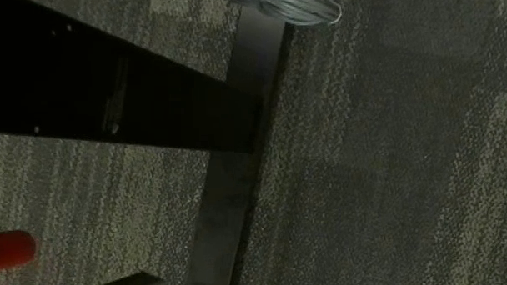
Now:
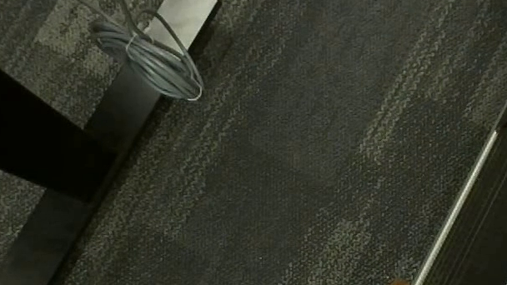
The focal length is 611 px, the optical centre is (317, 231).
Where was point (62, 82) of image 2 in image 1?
[188, 43]
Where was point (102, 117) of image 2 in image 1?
[238, 65]
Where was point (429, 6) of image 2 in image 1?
out of view
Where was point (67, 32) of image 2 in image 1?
out of view
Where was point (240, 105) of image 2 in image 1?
[362, 8]
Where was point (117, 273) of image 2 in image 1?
[294, 209]
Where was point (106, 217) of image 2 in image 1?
[268, 160]
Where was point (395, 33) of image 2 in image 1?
out of view
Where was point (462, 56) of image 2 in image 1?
out of view
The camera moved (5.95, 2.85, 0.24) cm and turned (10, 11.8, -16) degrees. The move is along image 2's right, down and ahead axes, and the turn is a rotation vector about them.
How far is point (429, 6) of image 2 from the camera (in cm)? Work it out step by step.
In image 1: out of view, so can't triangulate
Estimated depth ≈ 93.8 cm
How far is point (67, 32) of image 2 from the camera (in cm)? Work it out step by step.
In image 1: out of view, so can't triangulate
Estimated depth ≈ 93.5 cm
